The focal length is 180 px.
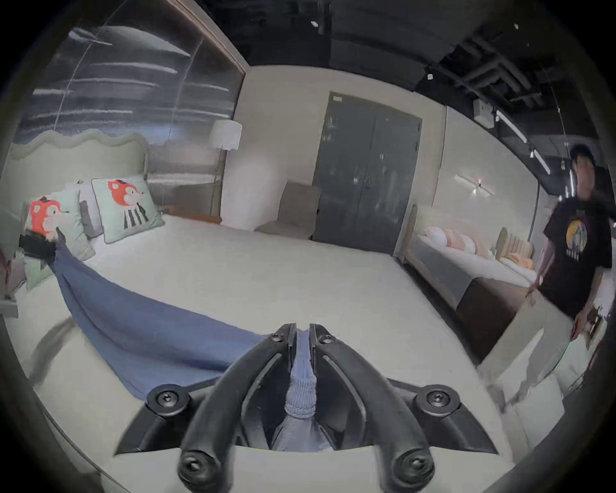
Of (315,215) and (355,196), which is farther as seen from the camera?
(355,196)

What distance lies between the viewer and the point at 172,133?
124.1 cm

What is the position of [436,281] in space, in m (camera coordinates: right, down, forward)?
(1.373, 0.356, 1.614)

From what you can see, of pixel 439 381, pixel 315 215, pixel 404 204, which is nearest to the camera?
pixel 439 381

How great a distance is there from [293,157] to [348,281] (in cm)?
217.5

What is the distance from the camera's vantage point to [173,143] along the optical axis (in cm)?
131.7

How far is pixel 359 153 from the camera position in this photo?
226.1 cm

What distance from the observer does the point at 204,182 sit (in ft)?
6.76

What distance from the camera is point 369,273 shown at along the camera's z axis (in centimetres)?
79.4

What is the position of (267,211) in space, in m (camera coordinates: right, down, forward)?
(-0.581, -0.522, 2.561)

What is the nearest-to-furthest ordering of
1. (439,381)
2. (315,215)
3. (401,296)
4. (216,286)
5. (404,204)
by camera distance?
1. (439,381)
2. (216,286)
3. (401,296)
4. (315,215)
5. (404,204)

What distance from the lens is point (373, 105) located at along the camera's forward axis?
200.0 centimetres

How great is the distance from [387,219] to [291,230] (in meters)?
1.68

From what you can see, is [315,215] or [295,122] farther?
[295,122]

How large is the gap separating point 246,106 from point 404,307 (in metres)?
3.05

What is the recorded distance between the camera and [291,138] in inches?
88.29

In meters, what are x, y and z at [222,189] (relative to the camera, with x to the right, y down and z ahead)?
(-1.276, -0.869, 2.461)

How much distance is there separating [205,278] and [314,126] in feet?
8.09

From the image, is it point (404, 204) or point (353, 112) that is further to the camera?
point (404, 204)

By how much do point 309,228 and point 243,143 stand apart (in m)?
1.72

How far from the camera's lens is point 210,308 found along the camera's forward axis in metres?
0.41

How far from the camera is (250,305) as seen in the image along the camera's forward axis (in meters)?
0.46

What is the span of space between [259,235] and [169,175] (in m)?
1.38
